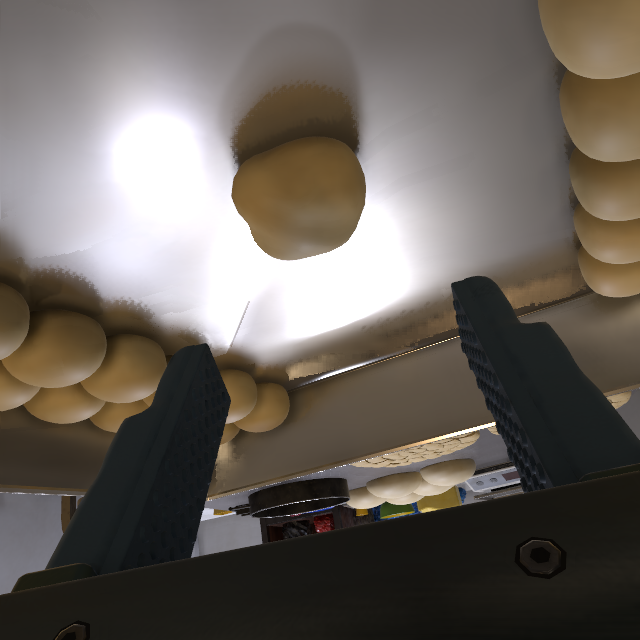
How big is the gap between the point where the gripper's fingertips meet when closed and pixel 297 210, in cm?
4.7

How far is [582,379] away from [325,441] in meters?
0.312

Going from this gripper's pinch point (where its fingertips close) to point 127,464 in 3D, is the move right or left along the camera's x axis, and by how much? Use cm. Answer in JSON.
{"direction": "left", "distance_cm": 4.2}

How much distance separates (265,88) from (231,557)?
13.5cm

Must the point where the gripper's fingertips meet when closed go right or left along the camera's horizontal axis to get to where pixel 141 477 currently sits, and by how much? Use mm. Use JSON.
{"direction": "left", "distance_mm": 38}

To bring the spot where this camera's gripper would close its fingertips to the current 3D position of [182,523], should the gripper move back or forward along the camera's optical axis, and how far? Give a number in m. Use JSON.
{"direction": "back", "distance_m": 0.041}

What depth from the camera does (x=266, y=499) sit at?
165.6cm

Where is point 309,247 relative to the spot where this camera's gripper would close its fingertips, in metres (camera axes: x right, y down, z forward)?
(-0.008, -0.031, 0.036)

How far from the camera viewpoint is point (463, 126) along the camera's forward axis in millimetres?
191

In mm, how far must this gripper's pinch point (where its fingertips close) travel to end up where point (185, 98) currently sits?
82

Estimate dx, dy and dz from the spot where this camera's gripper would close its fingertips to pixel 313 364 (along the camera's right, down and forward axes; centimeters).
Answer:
(-0.8, 2.3, 22.7)

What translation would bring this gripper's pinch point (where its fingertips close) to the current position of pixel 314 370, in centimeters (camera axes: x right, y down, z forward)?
(-0.8, 2.8, 23.8)

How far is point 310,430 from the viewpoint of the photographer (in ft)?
1.326

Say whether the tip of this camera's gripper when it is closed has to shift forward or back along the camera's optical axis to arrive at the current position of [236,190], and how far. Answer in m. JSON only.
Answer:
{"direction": "forward", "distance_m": 0.029}

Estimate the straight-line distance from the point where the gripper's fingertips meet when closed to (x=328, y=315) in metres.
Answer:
0.160

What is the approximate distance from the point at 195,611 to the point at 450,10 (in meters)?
0.152

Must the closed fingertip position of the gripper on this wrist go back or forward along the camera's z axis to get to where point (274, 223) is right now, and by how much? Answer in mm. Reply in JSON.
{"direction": "forward", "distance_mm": 27}

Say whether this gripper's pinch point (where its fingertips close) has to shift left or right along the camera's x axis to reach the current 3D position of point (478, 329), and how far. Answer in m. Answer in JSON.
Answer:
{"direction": "right", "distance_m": 0.030}

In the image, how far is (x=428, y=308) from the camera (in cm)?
32.6

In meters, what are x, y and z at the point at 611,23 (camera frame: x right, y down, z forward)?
(0.065, -0.066, 0.127)
